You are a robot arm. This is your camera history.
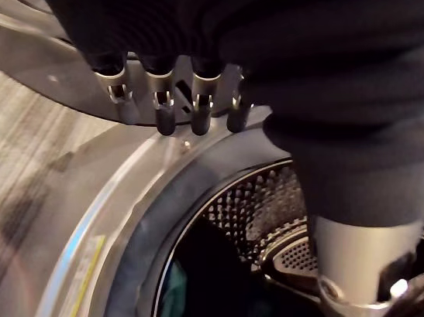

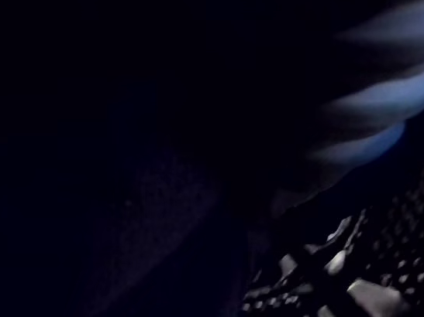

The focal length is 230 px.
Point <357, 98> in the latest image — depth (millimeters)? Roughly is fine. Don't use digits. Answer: seventy-one millimetres
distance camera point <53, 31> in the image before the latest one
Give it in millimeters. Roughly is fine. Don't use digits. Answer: one hundred eighty-eight millimetres
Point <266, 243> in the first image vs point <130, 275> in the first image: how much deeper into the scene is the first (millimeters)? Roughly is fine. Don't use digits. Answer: four hundred eleven millimetres
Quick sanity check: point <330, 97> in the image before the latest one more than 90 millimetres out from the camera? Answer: no
